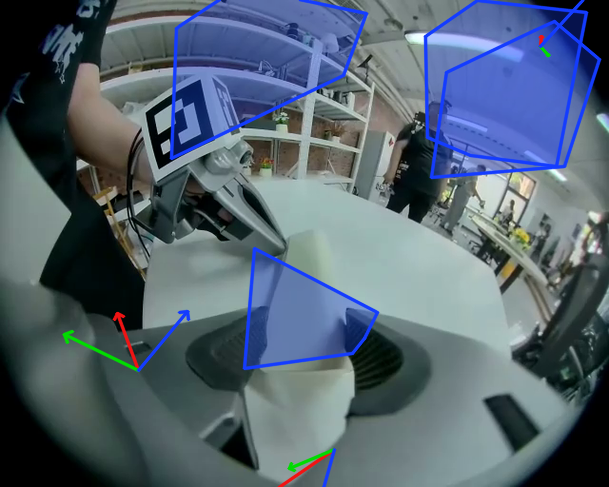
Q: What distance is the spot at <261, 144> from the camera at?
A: Around 148.1 cm.
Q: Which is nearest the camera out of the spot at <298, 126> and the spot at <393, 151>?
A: The spot at <393, 151>.
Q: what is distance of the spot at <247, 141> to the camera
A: Around 137.7 cm.
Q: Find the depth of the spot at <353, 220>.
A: Around 34.1 cm.
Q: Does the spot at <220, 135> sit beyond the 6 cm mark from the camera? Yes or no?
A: Yes.
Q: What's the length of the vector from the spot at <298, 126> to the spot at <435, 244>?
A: Around 207.5 cm.
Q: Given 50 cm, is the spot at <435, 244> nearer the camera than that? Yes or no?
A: Yes.
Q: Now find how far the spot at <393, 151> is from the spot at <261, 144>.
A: Around 144.3 cm.
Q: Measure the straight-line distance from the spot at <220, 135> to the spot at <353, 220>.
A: Around 31.5 cm.
